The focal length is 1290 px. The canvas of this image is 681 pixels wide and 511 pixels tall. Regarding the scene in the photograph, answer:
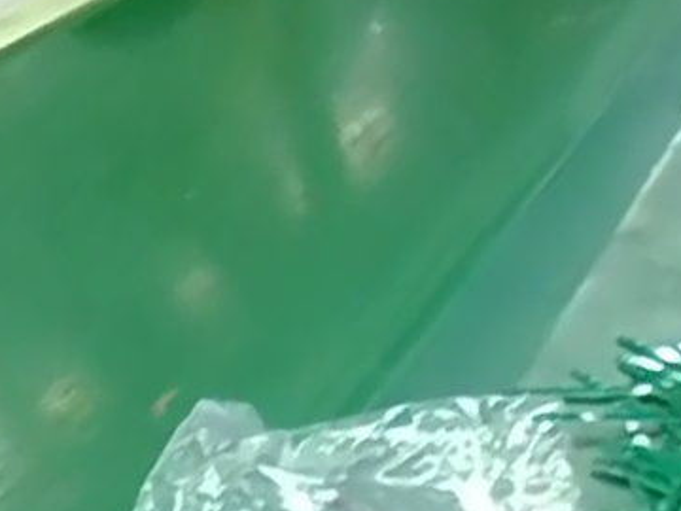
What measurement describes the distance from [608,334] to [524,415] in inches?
3.59

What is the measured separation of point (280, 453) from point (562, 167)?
1.066ft

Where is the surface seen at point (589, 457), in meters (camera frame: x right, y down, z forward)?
(0.094, 0.076, 0.489)

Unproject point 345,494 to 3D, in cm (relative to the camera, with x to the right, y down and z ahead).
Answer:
(0.2, 8.6, 46.8)

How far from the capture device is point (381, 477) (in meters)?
0.47

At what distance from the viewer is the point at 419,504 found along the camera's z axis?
461 millimetres

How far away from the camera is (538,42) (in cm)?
129.1

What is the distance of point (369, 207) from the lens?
49.39 inches

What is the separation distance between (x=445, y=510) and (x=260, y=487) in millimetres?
67

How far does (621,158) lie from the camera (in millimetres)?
716

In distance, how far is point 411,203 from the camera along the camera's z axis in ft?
4.44

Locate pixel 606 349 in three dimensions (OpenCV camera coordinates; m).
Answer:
(0.118, 0.042, 0.573)

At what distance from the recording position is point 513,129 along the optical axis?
1.32 m

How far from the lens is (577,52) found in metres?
1.23

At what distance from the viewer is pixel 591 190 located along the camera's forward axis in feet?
2.41

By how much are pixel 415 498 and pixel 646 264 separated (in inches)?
7.92

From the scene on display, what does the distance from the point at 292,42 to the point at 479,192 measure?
0.817ft

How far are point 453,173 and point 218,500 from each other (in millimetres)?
940
